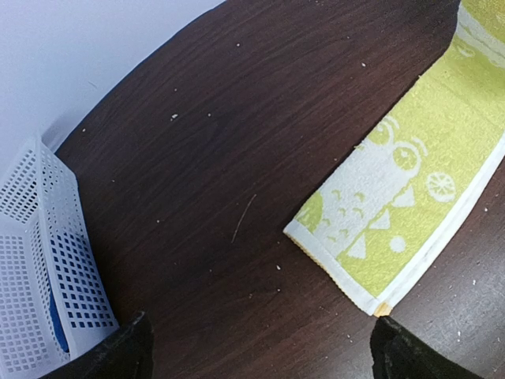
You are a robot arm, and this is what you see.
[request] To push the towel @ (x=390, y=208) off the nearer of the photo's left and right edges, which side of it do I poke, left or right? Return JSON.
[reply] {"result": "left"}
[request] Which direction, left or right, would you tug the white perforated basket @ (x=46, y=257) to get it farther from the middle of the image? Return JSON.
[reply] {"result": "left"}
